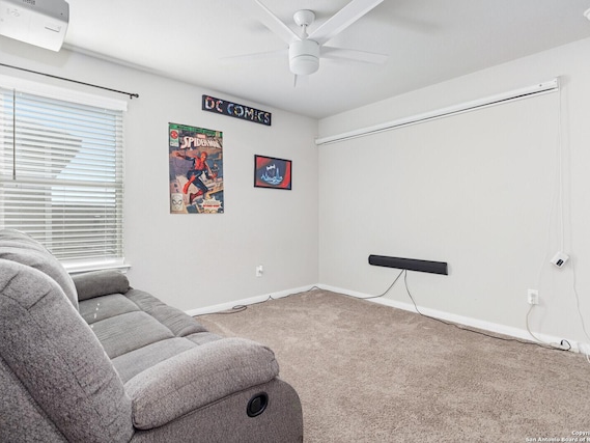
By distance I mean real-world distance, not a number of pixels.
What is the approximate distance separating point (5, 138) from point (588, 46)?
4.64 metres

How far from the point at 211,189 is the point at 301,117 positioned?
1.77 m

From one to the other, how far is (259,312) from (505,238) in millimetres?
2547

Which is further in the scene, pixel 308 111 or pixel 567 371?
pixel 308 111

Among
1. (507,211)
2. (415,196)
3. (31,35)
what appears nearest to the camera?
(31,35)

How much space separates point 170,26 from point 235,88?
1.22 m

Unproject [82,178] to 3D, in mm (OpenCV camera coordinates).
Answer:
(-1874, -375, 2841)

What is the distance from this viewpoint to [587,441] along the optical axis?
166 centimetres

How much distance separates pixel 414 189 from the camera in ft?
12.4

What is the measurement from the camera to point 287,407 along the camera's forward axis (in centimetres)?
124

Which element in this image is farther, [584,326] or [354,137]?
[354,137]

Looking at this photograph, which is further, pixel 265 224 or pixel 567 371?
pixel 265 224

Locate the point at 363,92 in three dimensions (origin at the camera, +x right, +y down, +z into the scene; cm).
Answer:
(78, -146, 378)

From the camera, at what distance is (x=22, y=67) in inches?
98.9

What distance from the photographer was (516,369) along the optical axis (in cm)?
237

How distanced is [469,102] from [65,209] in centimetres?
385

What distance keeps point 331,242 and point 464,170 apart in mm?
1942

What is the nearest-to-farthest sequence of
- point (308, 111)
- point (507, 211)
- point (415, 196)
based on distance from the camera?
1. point (507, 211)
2. point (415, 196)
3. point (308, 111)

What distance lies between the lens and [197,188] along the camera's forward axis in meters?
3.55

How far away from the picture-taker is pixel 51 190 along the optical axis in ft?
8.80

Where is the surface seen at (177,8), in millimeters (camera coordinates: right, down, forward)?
(-791, -1433, 2195)

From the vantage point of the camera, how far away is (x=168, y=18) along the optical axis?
7.52ft

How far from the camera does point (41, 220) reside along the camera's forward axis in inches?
104
